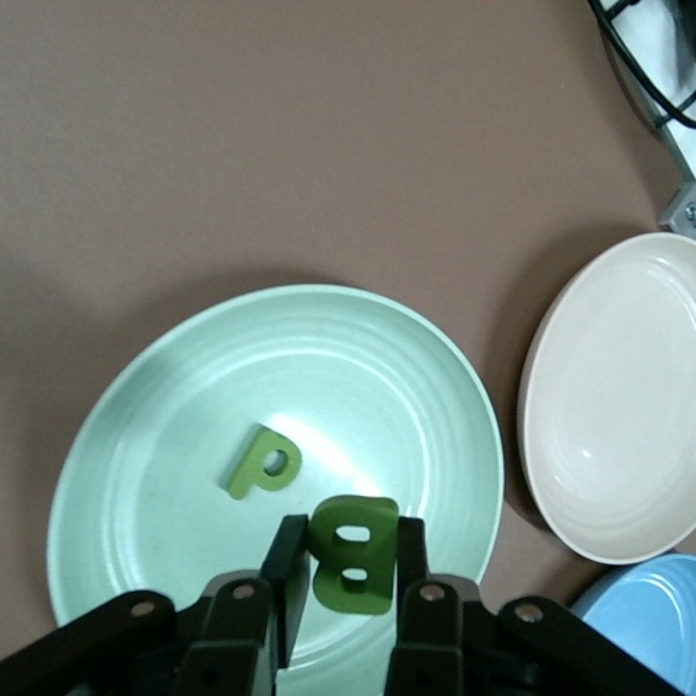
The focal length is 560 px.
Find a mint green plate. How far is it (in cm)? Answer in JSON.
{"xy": [340, 369], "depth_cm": 25.7}
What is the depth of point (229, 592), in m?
0.118
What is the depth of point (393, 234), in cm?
27.0
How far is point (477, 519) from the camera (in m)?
0.285
